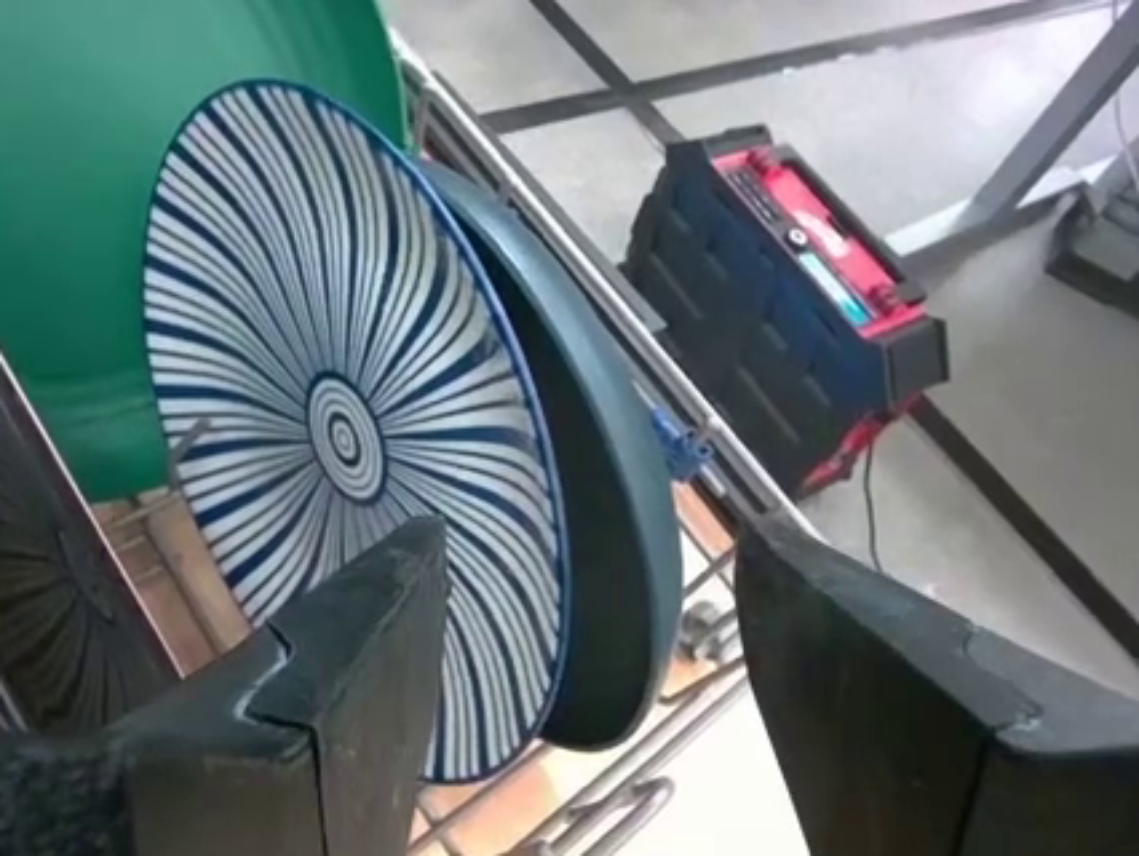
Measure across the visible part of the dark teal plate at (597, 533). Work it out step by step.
Physical size ≈ 12.5 cm
Edges: (534, 235), (629, 734)
Apparent size = sqrt((629 - 534)^2 + (734 - 235)^2) = 508 px
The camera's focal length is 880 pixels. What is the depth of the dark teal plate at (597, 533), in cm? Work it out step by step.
Distance from the camera = focal length * physical size / apparent size = 880 * 12.5 / 508 = 21.7 cm
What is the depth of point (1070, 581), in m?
1.506
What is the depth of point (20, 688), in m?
0.132
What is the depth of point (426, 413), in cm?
23.8
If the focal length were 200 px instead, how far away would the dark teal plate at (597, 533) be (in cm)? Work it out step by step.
Distance from the camera = focal length * physical size / apparent size = 200 * 12.5 / 508 = 4.9 cm
